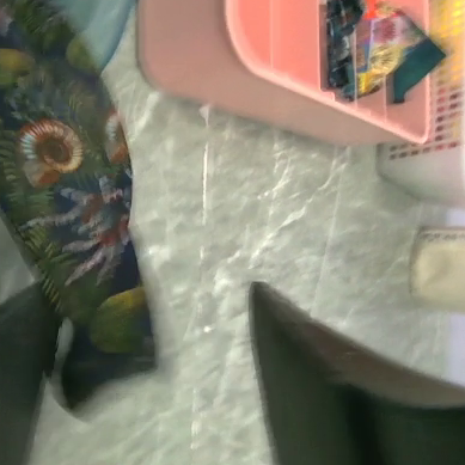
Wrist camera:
To bring the tool in line with the pink tray at [233, 12], nudge it right.
Only counting the approach direction, the pink tray at [233, 12] is forward of the fingertip plane by 155 millimeters.
